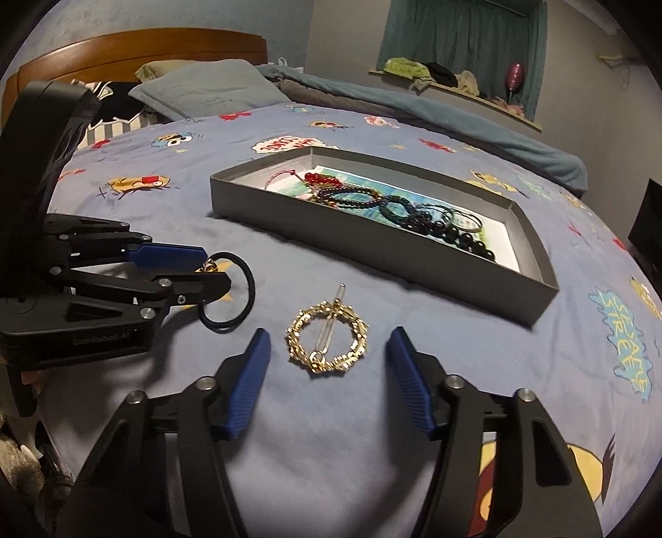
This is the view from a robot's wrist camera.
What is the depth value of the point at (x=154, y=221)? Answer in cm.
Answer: ~19.6 centimeters.
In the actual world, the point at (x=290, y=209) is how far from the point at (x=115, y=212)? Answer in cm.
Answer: ~20.9 centimeters.
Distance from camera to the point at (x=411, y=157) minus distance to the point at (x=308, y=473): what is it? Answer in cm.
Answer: ~39.3 centimeters.
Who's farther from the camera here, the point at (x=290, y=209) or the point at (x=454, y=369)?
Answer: The point at (x=290, y=209).
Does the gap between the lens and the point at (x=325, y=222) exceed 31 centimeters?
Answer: No.
